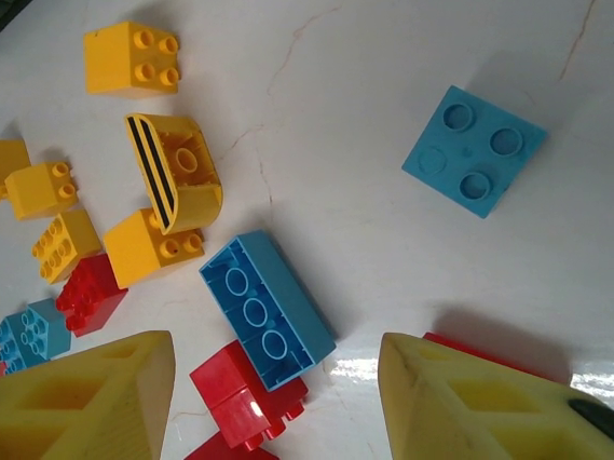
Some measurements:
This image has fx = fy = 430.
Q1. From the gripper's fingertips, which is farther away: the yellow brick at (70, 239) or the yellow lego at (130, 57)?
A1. yellow brick

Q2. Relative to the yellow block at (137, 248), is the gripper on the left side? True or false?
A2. False

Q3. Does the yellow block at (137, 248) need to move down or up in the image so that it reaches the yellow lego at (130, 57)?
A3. up

